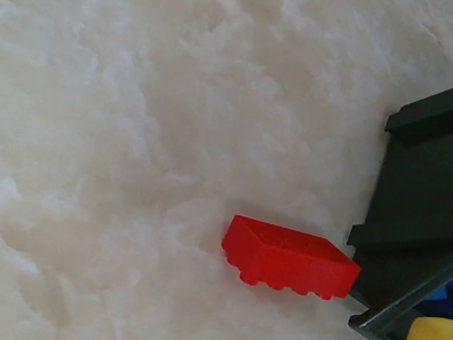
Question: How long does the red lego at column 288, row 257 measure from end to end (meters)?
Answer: Roughly 0.071 metres.

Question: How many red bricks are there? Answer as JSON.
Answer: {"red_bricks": 1}

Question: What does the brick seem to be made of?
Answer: Hard, shiny plastic

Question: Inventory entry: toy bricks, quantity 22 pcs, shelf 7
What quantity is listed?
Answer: The listed quantity is 22 pcs.

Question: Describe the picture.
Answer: A red toy brick lies on a cream, marbled surface beside a black object at the right edge, with bits of blue and yellow visible in the lower right corner.

